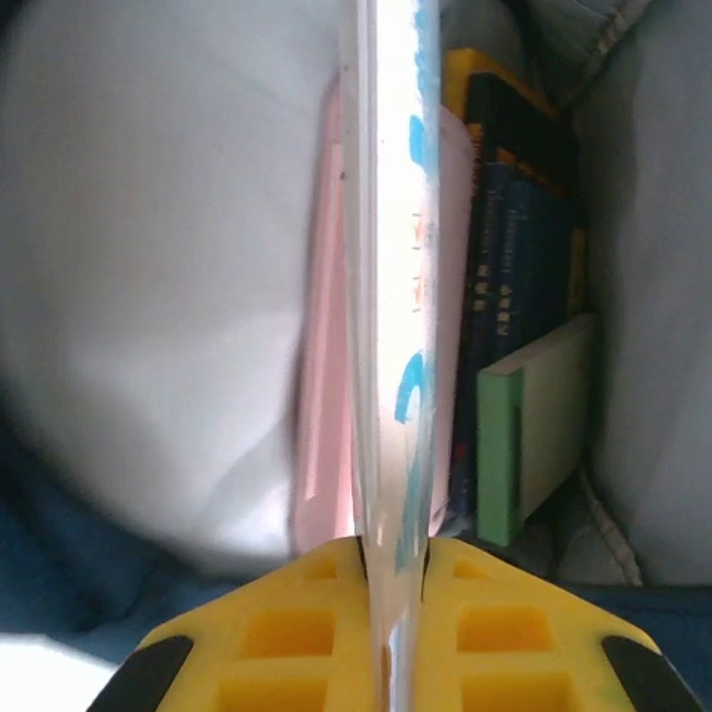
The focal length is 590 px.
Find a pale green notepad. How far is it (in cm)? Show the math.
Pixel: (536, 392)
Endpoints: (515, 536), (540, 339)
Apparent span = sqrt((540 - 515)^2 + (536 - 339)^2) = 199 px
Physical span ≈ 10.5 cm
Depth = focal length * physical span / apparent span = 590 * 10.5 / 199 = 31.1 cm
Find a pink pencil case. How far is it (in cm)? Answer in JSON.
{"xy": [325, 467], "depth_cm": 22.9}
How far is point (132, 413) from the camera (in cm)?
19.1
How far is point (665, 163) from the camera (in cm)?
30.3
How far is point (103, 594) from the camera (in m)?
0.179
